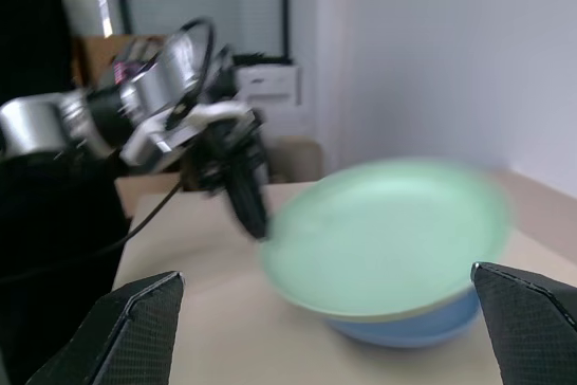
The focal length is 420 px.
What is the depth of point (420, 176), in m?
0.386
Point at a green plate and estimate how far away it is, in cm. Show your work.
Location: (348, 243)
Edges: (270, 240), (505, 240)
Size in the image = 505 - 270 = 235 px
Actual size: about 19.4 cm
Distance = focal length * actual size / size in the image = 420 * 19.4 / 235 = 34.7 cm
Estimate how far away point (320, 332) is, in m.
0.410
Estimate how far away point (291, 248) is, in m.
0.376
